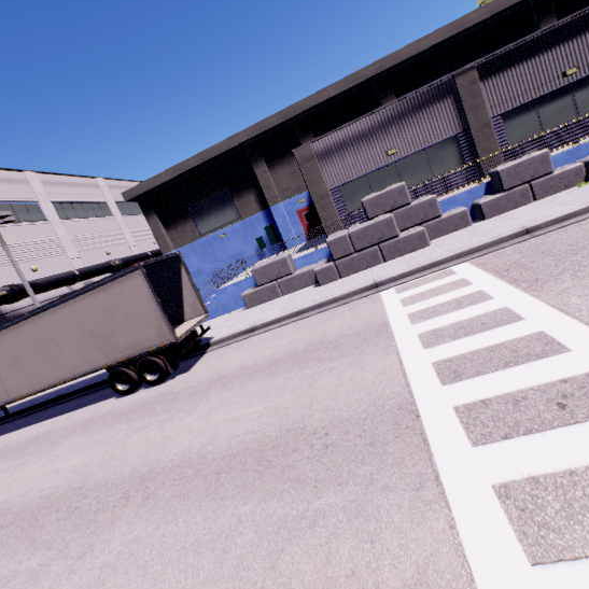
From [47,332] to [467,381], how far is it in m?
13.2

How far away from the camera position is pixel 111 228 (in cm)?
3386

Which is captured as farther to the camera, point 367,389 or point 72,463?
point 72,463

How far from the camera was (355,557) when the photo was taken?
3488mm

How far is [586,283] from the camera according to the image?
22.1ft

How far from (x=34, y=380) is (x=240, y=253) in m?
17.5

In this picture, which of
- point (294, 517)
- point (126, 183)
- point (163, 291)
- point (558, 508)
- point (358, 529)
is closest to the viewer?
point (558, 508)

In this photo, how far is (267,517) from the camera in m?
4.43

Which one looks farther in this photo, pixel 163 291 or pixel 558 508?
pixel 163 291

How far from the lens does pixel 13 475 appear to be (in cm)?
942

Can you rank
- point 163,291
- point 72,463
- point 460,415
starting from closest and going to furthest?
point 460,415, point 72,463, point 163,291

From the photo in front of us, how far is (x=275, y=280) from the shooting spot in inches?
662

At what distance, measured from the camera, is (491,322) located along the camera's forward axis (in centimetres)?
680

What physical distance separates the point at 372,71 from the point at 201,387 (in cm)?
2276

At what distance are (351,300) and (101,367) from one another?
9.06m

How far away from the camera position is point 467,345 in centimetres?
637

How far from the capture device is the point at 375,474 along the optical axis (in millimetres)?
4381

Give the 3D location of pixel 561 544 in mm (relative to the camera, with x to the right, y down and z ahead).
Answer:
(2193, 2047, 2899)

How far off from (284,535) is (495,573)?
218cm

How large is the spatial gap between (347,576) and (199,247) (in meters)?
27.4

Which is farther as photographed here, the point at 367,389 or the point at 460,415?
the point at 367,389

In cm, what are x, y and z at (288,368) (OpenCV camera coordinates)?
(-16, 186, 873)

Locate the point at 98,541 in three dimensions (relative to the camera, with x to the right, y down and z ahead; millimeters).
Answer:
(-2994, 3758, 5333)
